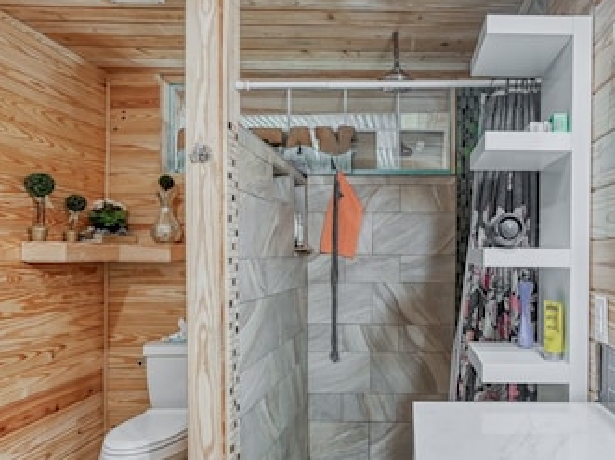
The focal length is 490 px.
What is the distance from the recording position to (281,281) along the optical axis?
238 centimetres

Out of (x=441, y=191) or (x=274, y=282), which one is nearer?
(x=274, y=282)

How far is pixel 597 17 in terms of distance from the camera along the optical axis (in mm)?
1263

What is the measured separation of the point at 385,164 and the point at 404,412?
56.3 inches

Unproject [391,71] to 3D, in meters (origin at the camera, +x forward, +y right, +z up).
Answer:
(2.69, 0.48, 0.87)

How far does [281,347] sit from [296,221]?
2.31ft

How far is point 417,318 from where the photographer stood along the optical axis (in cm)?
273

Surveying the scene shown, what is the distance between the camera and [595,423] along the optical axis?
1.08m

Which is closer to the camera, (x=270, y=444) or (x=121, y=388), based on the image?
(x=270, y=444)

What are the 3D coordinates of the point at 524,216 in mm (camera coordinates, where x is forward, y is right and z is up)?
(1648, 783, 51)

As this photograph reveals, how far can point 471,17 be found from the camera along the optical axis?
2.19 m

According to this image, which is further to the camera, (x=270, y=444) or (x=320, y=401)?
(x=320, y=401)

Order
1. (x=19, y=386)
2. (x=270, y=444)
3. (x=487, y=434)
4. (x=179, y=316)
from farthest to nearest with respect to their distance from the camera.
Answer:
(x=179, y=316), (x=19, y=386), (x=270, y=444), (x=487, y=434)

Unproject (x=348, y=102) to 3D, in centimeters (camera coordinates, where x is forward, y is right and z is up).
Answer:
(289, 26, 73)

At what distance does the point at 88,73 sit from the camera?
10.3 feet

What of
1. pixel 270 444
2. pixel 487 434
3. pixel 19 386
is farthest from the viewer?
pixel 19 386

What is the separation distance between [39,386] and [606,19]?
283 centimetres

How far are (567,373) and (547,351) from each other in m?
0.12

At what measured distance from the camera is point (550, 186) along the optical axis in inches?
61.2

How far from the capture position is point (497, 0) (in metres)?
2.04

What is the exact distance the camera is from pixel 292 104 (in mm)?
2993

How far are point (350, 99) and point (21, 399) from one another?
86.5 inches

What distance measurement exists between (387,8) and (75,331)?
229cm
